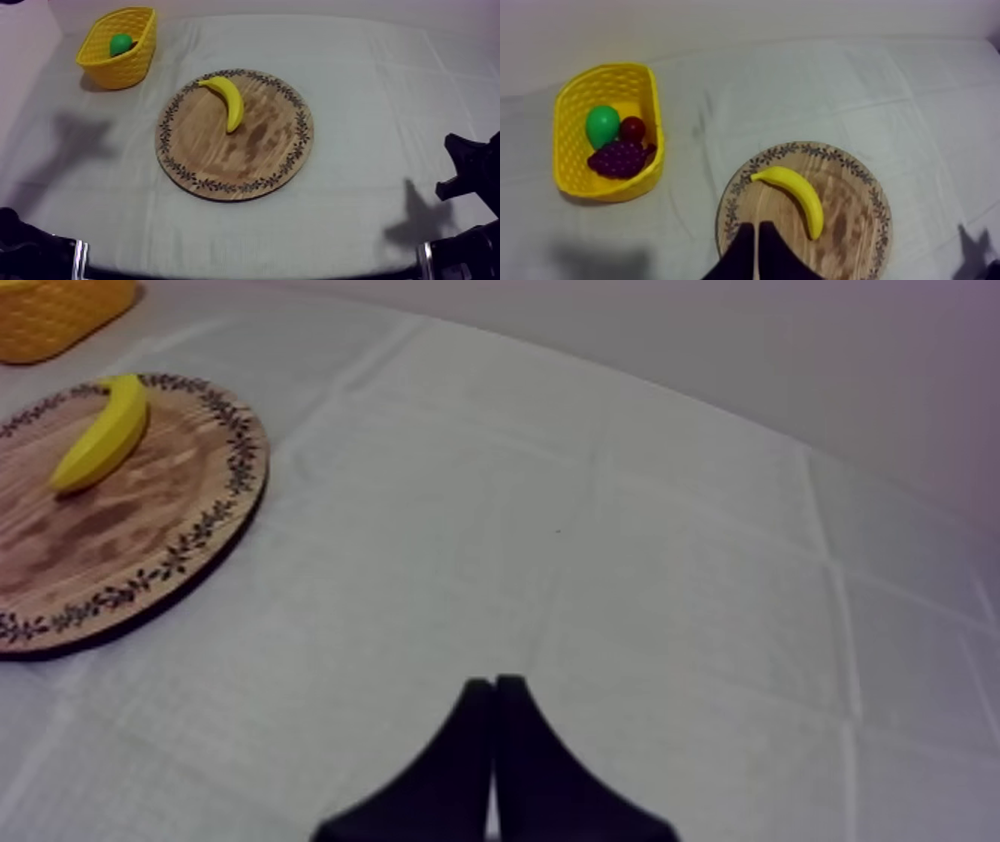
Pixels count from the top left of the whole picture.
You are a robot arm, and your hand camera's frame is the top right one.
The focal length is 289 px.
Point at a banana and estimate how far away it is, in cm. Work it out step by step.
Location: (804, 191)
Edge pixels: (766, 168), (823, 223)
Size in pixels = √((823 − 766)² + (223 − 168)²) = 79 px
Physical size ≈ 14.4 cm
Distance from the camera = focal length × physical size ÷ size in pixels = 289 × 14.4 ÷ 79 = 52.7 cm
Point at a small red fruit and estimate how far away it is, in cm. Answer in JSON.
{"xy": [632, 128], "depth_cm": 50.0}
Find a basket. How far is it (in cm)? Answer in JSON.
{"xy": [569, 179], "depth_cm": 41.4}
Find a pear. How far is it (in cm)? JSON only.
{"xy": [602, 125], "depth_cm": 48.0}
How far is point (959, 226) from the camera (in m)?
0.501
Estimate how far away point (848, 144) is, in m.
0.571
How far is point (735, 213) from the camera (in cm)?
49.1
